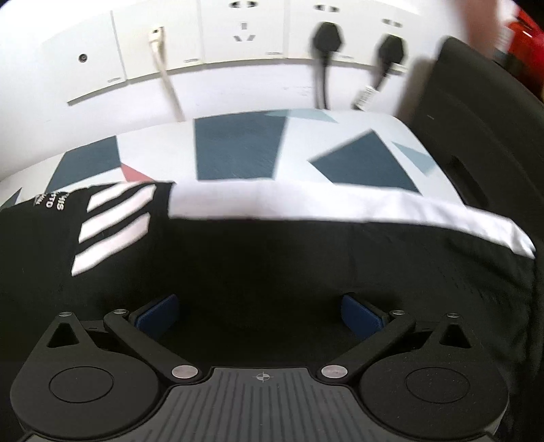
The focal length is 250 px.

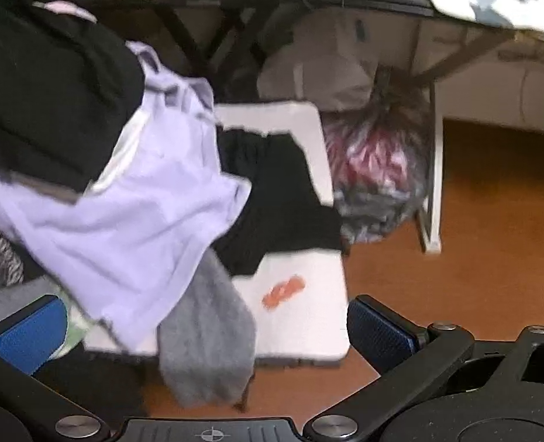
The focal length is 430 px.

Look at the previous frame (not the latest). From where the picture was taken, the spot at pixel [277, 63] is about two hundred fifty-one millimetres away.
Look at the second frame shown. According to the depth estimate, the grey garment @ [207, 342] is five hundred eighteen millimetres from the camera.
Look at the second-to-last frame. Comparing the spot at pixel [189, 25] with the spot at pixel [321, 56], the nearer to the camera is the spot at pixel [189, 25].
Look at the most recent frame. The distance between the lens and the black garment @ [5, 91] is four hundred ten millimetres.
